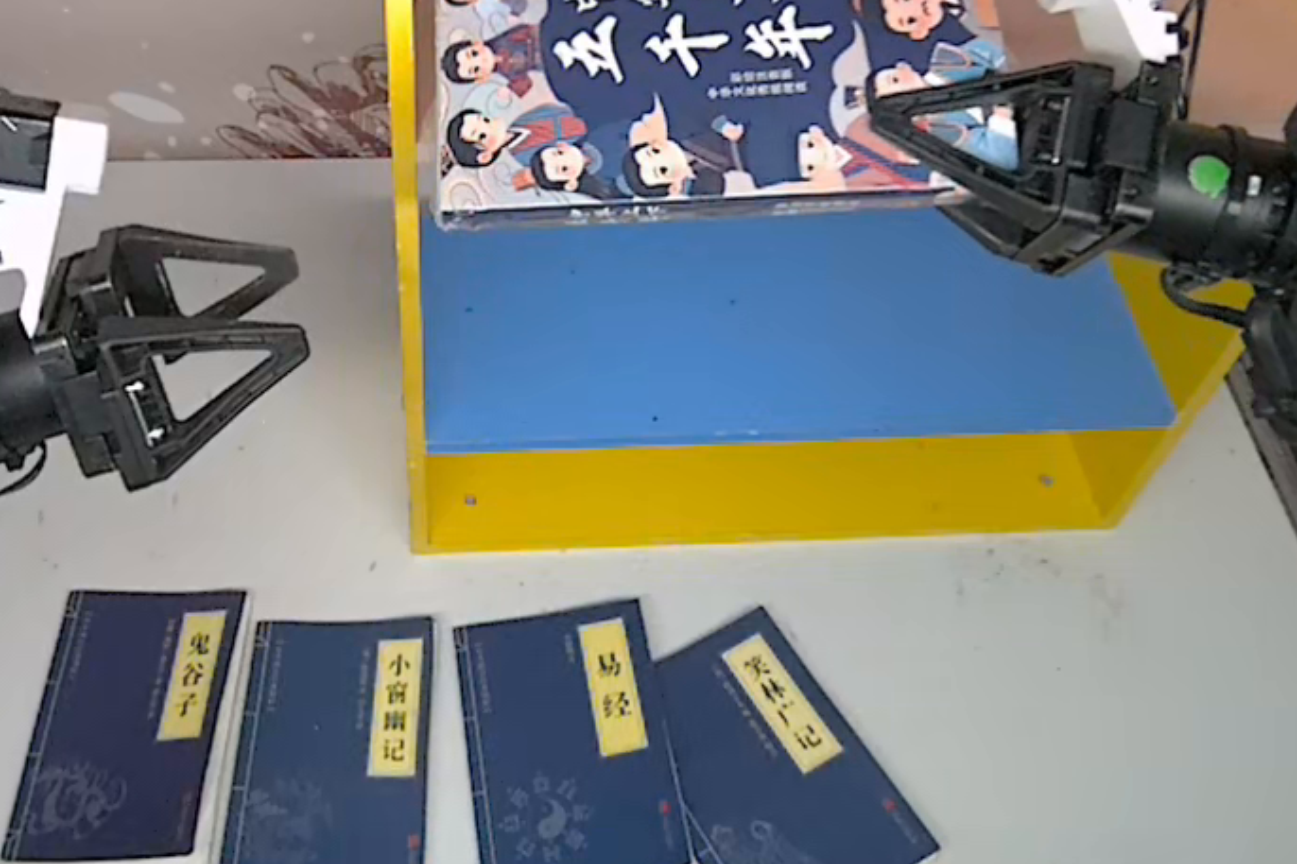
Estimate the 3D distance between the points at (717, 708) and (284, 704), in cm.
28.4
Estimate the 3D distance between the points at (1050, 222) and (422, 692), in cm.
53.0
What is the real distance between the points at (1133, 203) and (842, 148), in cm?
10.9
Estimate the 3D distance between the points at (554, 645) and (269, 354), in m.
0.462
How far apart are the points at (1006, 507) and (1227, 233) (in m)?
0.506
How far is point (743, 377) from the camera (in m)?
0.955
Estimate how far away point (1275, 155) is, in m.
0.535
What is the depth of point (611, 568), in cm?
97.8
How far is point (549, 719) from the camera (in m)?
0.890
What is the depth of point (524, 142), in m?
0.574
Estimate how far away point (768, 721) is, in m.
0.890
